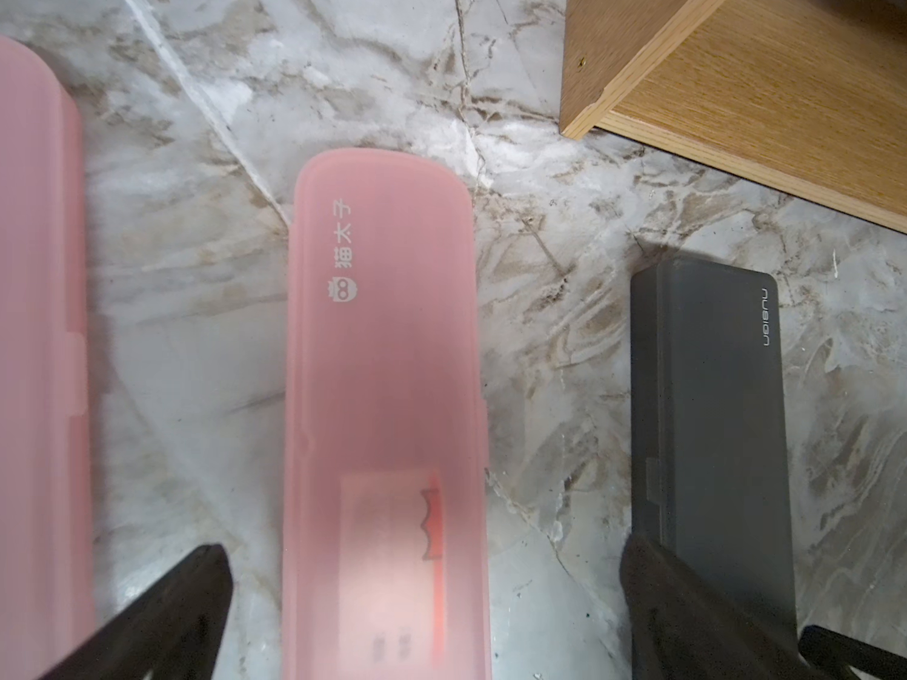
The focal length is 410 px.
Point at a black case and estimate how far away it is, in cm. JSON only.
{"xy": [709, 459], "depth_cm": 18.1}
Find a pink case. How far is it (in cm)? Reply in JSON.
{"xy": [386, 595], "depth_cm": 14.4}
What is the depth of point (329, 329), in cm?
14.9
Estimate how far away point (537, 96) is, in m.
0.211
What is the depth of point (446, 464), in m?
0.156
